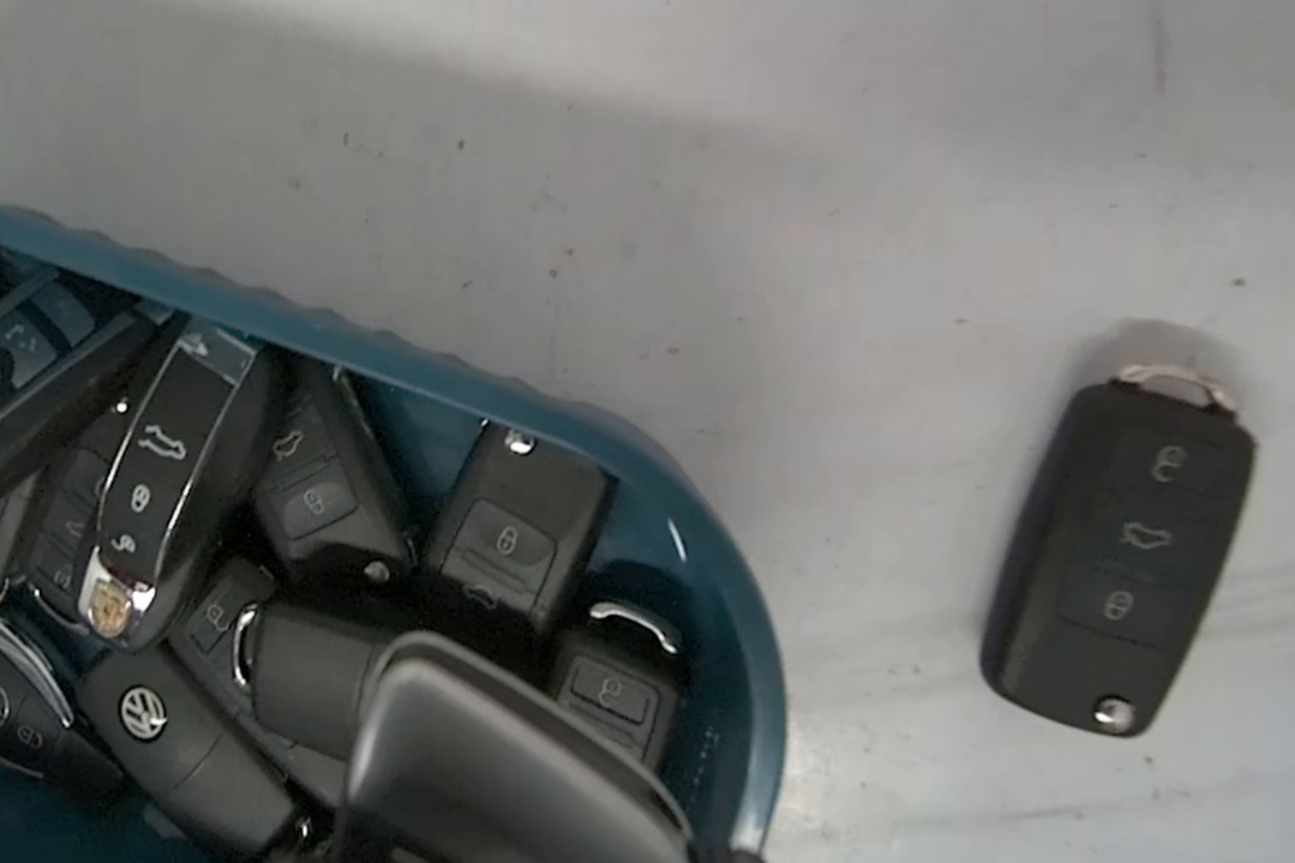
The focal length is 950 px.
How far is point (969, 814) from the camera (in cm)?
20.8
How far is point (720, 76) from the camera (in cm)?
20.0
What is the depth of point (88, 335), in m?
0.212
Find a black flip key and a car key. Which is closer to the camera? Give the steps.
Black flip key: pixel (325, 492), depth ≈ 21.3 cm
Car key: pixel (1126, 527), depth ≈ 17.8 cm
Compare the depths: 17.8 < 21.3
Answer: car key
